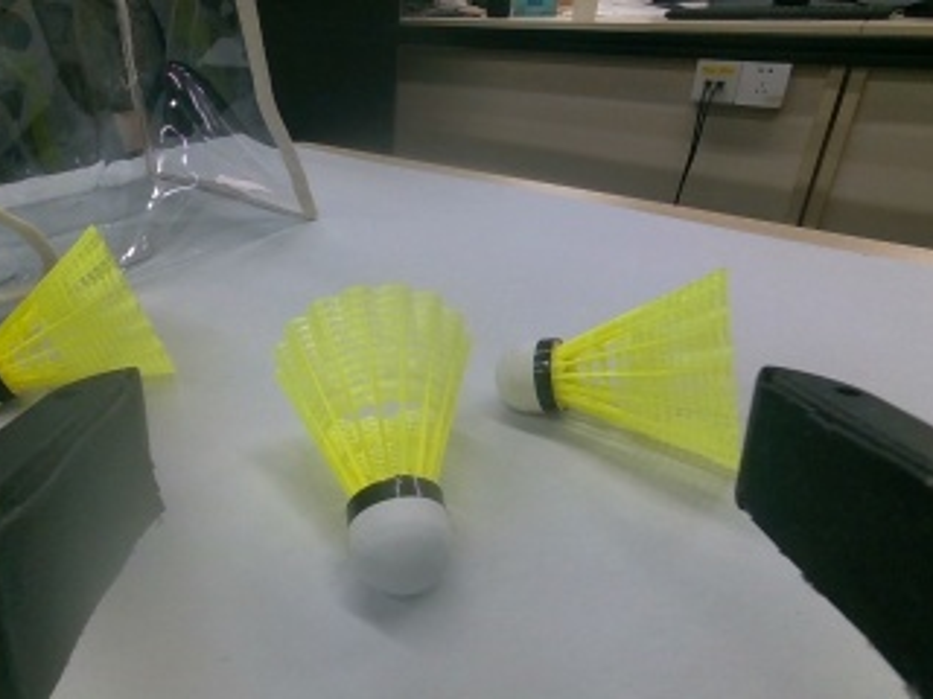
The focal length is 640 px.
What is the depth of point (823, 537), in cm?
8.1
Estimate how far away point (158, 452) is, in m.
0.219
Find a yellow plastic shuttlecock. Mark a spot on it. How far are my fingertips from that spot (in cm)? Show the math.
Where the fingertips would meet: pixel (437, 385), depth ≈ 11.2 cm
Yellow plastic shuttlecock: pixel (371, 356), depth ≈ 18.3 cm
Ahead = object depth - fingertip depth = 18.3 - 11.2 = 7.1 cm
Right of the fingertips ≈ -1.3 cm
Down from the fingertips ≈ -0.4 cm
Distance = sqrt(ahead^2 + right^2 + down^2) = sqrt(7.1^2 + (-1.3)^2 + (-0.4)^2) = 7.2 cm
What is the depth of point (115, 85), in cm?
33.4
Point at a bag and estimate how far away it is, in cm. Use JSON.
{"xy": [24, 120], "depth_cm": 30.8}
